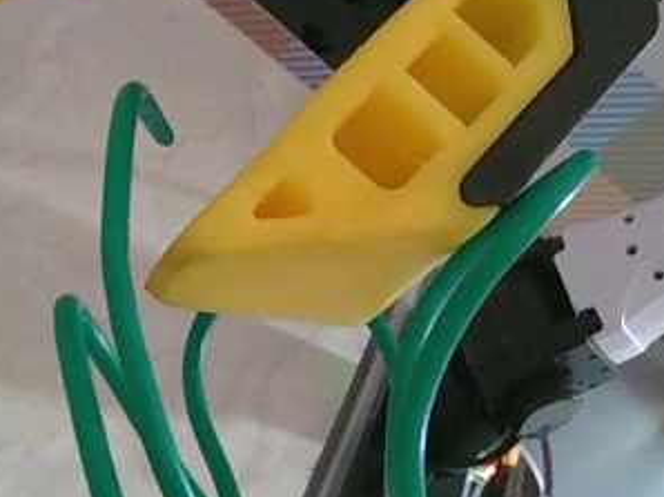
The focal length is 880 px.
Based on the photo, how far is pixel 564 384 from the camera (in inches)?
17.04

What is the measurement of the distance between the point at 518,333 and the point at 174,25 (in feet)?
1.196

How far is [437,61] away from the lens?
10.8 centimetres

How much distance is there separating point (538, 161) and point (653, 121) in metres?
0.669

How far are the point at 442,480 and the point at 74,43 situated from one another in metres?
0.363

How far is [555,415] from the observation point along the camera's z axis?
0.450 m

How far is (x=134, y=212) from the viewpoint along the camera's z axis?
516 millimetres

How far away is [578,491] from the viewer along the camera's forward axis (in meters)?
0.599

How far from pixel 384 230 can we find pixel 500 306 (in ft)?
1.191

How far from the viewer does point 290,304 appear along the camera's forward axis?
0.109 m

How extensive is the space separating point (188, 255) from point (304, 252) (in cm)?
1.3

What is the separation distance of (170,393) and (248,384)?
1.94 inches

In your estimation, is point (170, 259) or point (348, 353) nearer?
point (170, 259)

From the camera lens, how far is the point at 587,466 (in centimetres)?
62.2

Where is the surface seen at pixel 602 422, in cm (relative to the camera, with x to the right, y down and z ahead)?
(20.9, 13.4, 66.6)

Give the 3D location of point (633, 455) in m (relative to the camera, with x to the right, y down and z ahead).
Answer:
(0.234, 0.160, 0.665)

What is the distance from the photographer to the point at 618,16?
11.1 cm

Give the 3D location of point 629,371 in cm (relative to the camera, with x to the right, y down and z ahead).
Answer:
(25.4, 10.5, 73.5)

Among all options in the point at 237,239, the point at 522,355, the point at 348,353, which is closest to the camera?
the point at 237,239

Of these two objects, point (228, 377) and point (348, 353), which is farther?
point (348, 353)

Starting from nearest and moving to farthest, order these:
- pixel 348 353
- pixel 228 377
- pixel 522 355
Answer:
pixel 522 355, pixel 228 377, pixel 348 353

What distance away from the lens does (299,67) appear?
72.5 centimetres
